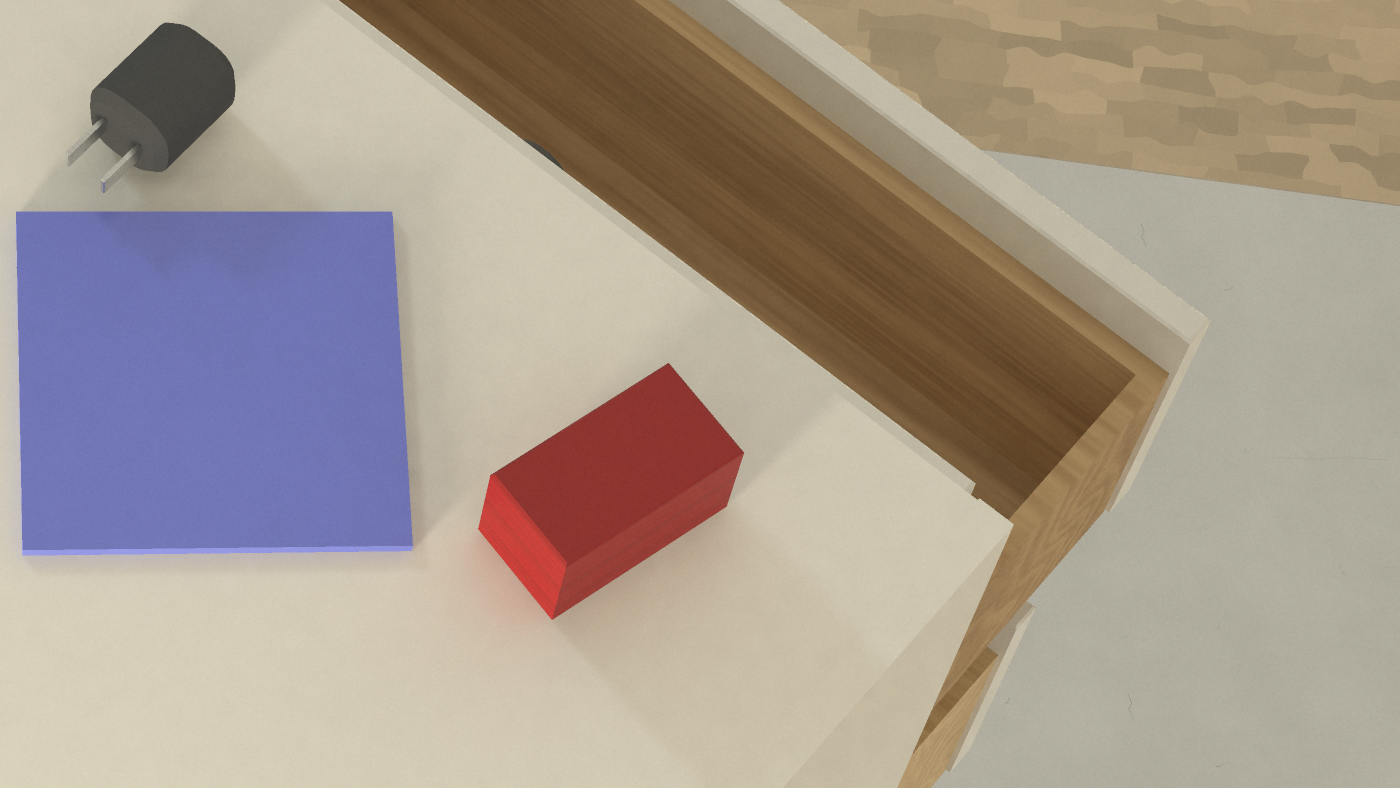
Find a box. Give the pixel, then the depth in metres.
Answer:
[609, 490], 1.277 metres

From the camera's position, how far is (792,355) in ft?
4.462

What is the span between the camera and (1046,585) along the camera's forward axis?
1959 mm

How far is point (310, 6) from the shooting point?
1.376 meters

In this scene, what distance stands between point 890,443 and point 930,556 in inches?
1.42

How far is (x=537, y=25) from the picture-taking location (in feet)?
5.428

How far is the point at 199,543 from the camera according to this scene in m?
1.286

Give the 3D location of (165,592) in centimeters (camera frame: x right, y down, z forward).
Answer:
(-14.3, 5.3, 128.2)

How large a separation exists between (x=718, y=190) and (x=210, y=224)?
13.78 inches

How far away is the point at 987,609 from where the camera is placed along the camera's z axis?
1559 mm

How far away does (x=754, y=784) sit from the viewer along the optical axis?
1.279 meters

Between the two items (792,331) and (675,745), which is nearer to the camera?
(675,745)

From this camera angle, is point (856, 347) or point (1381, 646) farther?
point (1381, 646)

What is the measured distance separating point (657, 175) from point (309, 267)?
35.6 cm

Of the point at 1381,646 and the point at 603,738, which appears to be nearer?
the point at 603,738

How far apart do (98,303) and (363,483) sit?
9.0 centimetres

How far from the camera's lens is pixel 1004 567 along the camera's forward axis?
1.529m

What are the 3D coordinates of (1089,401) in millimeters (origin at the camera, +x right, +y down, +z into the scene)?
(129, 2, 1590)
